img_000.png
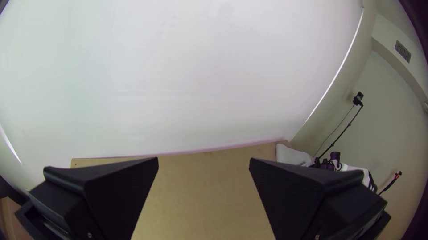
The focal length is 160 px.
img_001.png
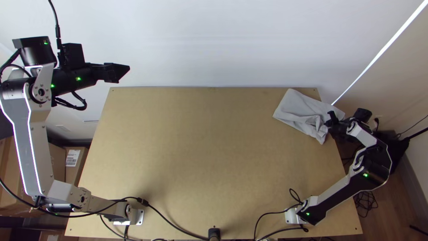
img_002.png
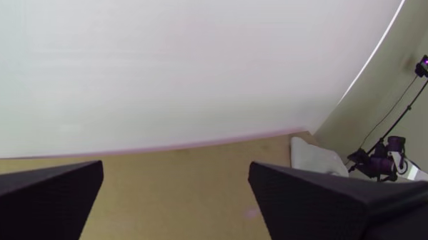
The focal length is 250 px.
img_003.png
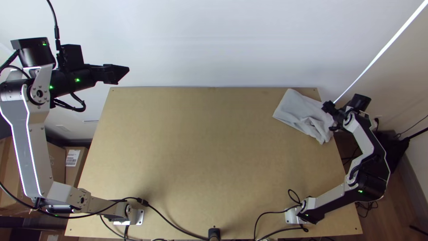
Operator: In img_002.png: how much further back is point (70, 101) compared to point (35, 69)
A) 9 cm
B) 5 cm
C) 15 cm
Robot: A
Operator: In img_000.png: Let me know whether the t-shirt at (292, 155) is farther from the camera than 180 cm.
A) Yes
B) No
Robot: B
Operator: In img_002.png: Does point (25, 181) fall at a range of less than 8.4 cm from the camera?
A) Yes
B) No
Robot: A
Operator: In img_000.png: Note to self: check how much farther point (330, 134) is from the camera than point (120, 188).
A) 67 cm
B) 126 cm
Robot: B
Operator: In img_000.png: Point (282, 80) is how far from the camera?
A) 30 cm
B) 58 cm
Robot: B
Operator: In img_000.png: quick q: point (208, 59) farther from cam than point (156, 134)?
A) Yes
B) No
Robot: B
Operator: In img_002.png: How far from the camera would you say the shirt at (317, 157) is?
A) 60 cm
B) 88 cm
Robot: B
